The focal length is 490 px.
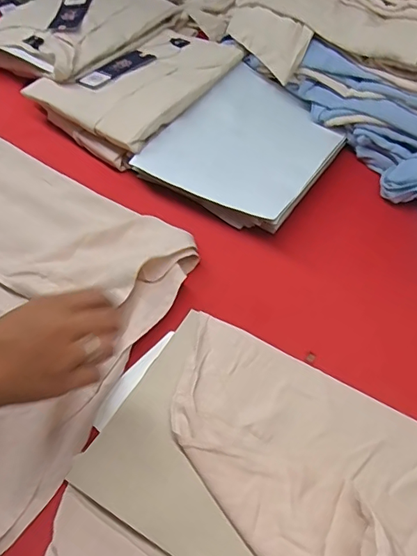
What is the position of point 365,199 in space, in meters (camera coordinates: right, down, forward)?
(0.196, -0.098, 0.608)

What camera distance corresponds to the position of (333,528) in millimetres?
383

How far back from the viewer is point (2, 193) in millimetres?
642

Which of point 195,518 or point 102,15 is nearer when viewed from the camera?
point 195,518

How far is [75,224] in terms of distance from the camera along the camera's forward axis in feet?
1.949

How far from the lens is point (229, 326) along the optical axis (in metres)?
0.497

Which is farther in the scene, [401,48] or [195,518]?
[401,48]

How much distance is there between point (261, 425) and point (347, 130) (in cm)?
40.3

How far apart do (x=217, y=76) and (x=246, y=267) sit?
30.8 cm

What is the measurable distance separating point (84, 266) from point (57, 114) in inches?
10.19

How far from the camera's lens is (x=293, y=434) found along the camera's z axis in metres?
0.429

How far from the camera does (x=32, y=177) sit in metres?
0.641

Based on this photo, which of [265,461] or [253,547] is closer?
[253,547]

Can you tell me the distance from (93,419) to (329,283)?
29.3 cm

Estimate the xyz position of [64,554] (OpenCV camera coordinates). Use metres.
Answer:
(-0.117, 0.224, 0.392)

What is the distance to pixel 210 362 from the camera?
1.558 feet

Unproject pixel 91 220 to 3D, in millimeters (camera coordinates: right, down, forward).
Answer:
(-142, -70, 593)

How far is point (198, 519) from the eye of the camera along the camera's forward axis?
39.8cm

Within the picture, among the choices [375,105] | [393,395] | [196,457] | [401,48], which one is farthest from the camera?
[375,105]

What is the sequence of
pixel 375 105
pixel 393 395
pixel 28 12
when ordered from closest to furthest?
pixel 393 395
pixel 375 105
pixel 28 12

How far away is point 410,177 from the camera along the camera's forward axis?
572mm

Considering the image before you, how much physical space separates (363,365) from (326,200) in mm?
219

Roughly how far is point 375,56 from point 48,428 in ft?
1.758
